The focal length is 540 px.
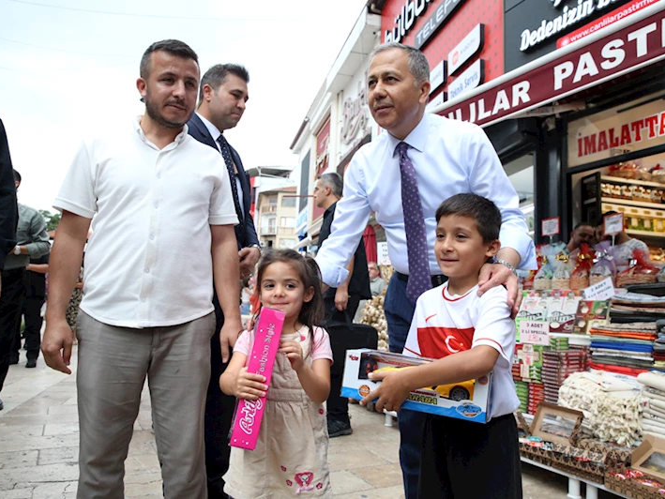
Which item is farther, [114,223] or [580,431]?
[580,431]

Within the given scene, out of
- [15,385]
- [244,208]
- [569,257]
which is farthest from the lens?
[15,385]

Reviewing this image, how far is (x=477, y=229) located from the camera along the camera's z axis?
1.74 m

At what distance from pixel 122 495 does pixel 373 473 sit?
182 cm

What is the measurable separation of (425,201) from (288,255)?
59 cm

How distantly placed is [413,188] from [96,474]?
5.01ft

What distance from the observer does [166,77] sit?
201 cm

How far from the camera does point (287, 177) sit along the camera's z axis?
189 feet

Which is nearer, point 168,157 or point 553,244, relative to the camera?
point 168,157

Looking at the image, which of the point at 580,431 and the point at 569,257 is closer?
the point at 580,431

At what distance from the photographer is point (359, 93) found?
14262 mm

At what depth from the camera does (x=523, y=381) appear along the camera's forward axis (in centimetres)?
389

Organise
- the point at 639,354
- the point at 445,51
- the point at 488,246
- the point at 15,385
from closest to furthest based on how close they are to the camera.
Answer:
the point at 488,246 → the point at 639,354 → the point at 15,385 → the point at 445,51

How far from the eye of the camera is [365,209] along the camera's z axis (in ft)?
7.95

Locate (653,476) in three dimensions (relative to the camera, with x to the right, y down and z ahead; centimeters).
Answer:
(160, 113, 267)

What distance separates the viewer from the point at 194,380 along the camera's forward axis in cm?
195

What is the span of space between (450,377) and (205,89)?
2038 mm

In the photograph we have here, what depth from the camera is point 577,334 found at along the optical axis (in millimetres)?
3803

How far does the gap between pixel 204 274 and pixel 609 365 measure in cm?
282

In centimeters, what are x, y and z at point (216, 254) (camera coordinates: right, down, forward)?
(-48, 2, 220)

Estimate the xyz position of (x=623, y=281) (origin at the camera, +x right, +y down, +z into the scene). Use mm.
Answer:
(2187, 244, 4032)

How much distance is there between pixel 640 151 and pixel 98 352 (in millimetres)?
5136

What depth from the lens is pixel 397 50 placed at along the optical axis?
209 cm
